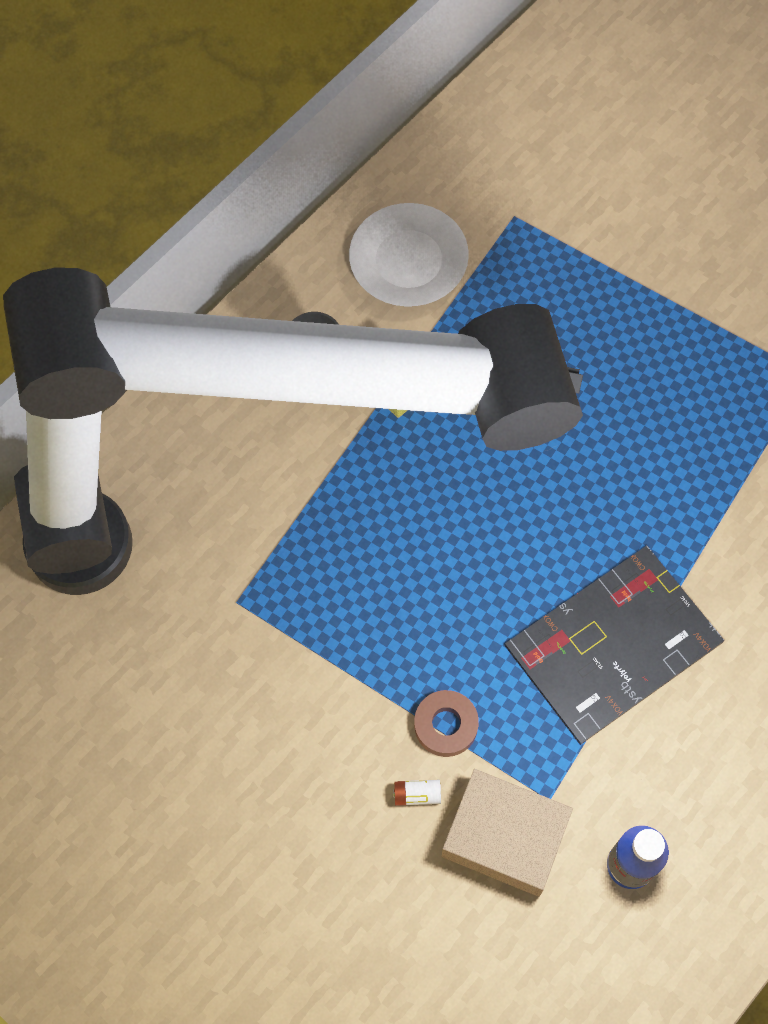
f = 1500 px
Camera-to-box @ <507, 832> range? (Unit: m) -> 1.58m.
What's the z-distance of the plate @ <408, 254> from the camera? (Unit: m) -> 1.90m.
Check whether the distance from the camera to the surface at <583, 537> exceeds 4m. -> No.
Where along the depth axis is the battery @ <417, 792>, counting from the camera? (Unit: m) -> 1.62m.
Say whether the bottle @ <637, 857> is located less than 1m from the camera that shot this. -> No.
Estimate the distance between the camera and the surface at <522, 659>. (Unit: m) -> 1.69m.
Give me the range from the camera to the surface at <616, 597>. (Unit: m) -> 1.72m.
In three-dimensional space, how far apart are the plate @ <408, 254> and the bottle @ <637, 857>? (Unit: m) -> 0.81m.
